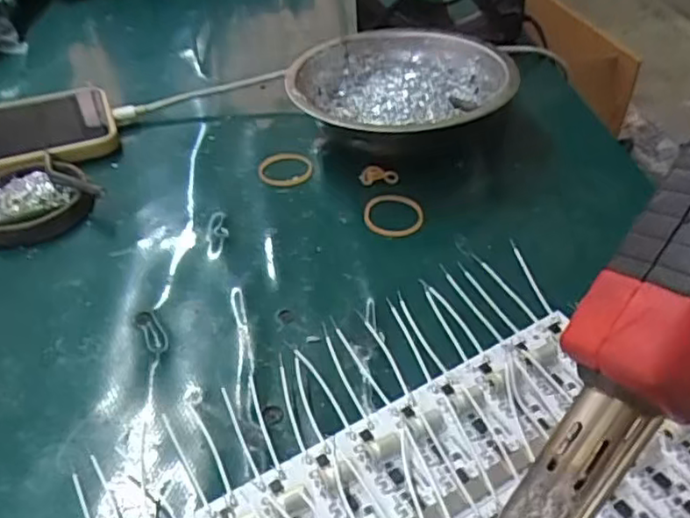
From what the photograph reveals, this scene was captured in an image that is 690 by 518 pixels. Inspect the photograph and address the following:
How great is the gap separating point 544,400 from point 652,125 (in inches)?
57.61

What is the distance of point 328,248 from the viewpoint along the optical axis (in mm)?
318

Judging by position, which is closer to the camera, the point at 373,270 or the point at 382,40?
the point at 373,270

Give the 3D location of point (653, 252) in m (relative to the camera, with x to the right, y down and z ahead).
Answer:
(0.068, -0.001, 0.148)

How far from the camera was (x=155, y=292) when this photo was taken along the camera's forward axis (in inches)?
11.71

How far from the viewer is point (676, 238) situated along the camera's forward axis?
5.75 inches

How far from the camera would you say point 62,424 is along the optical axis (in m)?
0.243

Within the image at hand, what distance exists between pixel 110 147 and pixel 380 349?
0.771 ft

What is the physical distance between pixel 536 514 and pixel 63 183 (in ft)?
1.012

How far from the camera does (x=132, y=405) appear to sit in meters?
0.249

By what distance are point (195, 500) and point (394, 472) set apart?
0.219 ft

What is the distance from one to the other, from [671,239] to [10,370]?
0.249m

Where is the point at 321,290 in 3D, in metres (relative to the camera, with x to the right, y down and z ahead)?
(-0.011, 0.014, 0.295)

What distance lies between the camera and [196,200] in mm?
352

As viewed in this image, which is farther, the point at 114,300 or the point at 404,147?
the point at 404,147

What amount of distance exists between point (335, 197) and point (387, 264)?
6.0 cm

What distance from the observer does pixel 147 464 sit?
225 mm

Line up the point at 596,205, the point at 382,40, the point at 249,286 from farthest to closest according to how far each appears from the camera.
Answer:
the point at 382,40, the point at 596,205, the point at 249,286

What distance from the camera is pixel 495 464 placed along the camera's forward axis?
221mm

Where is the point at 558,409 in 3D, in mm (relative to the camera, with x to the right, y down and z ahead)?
(77, 54, 238)

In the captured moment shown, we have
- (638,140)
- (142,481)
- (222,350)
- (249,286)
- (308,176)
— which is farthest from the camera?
(638,140)

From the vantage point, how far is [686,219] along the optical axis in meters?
0.147

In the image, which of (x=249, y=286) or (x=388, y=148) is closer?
(x=249, y=286)
